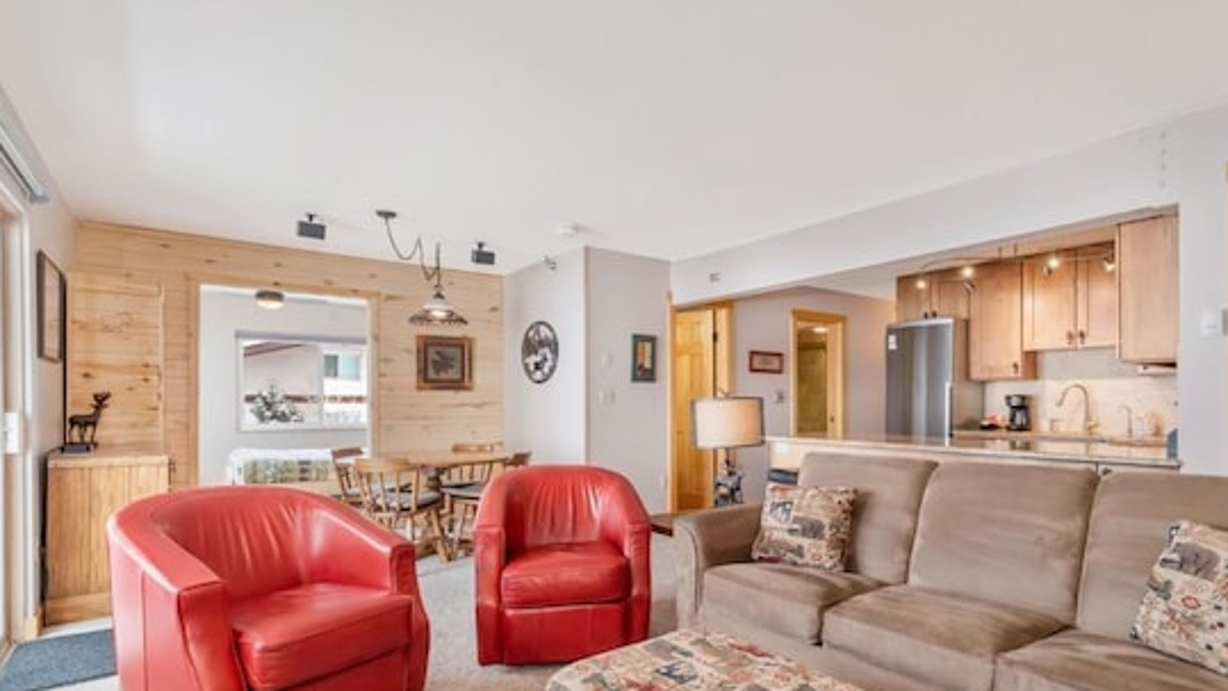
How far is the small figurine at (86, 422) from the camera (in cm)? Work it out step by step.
Endpoints: (97, 391), (79, 453)
True size ≈ 40.4 cm
Size in the image = √((97 − 79)² + (453 − 391)²) = 65 px
Focal length ≈ 660 px
Depth = focal length × true size / size in the image = 660 × 40.4 / 65 = 410.2 cm
